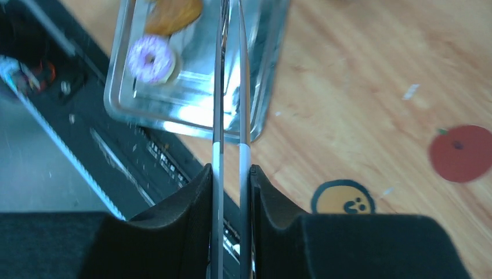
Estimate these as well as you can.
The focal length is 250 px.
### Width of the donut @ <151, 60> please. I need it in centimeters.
Approx. 7.2 centimetres.

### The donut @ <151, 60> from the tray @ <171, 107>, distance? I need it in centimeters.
Approx. 7.4 centimetres.

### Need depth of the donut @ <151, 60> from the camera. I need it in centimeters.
Approx. 36.7 centimetres.

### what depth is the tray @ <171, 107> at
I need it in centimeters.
Approx. 39.3 centimetres.

